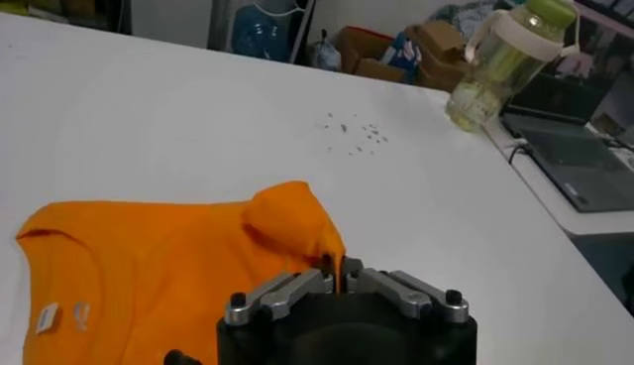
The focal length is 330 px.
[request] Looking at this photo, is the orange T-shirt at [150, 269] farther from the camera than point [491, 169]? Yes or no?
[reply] No
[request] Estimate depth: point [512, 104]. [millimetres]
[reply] 698mm
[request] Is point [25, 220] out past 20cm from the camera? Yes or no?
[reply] Yes
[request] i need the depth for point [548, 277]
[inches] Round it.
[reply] 17in
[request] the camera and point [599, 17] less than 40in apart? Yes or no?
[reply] Yes
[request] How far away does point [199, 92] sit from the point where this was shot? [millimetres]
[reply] 418mm
